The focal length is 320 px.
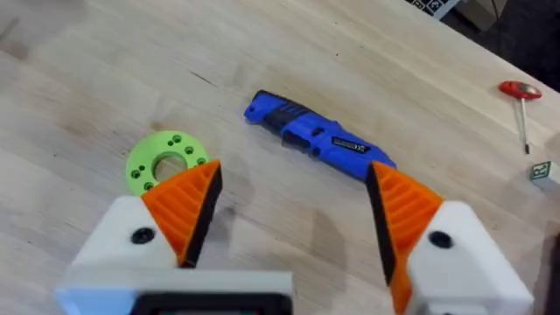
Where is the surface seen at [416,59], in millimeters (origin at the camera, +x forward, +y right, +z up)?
(518, 216, 151)

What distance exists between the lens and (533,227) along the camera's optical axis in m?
0.478

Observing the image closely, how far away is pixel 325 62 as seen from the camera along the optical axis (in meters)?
0.471

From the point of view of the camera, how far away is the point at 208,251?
357 mm

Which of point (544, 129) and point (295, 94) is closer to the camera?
point (295, 94)

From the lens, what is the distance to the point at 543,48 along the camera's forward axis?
1.882 meters

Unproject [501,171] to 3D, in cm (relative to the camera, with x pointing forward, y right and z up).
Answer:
(49.5, 33.8, -2.8)

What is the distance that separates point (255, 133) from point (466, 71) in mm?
383

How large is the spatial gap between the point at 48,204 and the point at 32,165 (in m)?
0.046

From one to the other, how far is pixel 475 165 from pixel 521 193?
87 mm

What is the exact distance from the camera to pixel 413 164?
45.8 centimetres

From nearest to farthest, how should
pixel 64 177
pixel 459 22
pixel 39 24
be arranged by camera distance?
pixel 64 177, pixel 39 24, pixel 459 22

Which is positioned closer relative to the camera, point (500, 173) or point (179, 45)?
point (179, 45)

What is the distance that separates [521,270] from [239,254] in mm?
401

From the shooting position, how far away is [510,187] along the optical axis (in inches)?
19.28

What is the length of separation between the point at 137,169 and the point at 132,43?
172 mm

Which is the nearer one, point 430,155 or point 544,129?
point 430,155

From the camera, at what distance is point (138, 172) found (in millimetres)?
348

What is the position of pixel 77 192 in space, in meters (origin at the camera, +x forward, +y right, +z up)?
(0.341, -0.220, -0.042)

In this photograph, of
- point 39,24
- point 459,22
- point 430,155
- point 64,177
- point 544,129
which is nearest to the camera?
point 64,177

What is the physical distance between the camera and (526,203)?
0.488 m

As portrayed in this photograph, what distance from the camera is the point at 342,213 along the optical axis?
410mm

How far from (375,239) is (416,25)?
367mm
